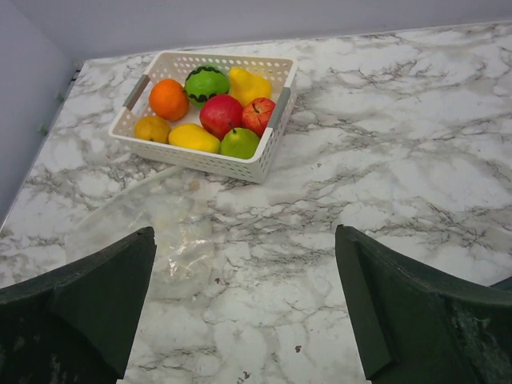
| width of the food near (168, 98) in scene | 7 cm |
| spatial distance the food near (168, 98) to the white slotted plastic basket near (173, 64) | 11 cm |
